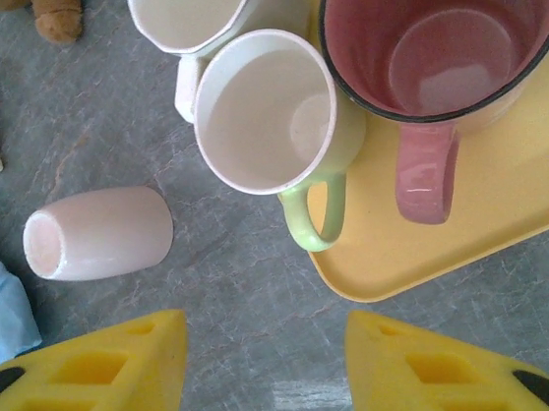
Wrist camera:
Suppose the yellow tray near (516,169) moved straight down the image without any sideways drift. Would it end up in the left half of the frame?
Answer: No.
From which side should air be blown at the yellow tray near (516,169) to move it away from the photo's middle, right or left?
Answer: Left.
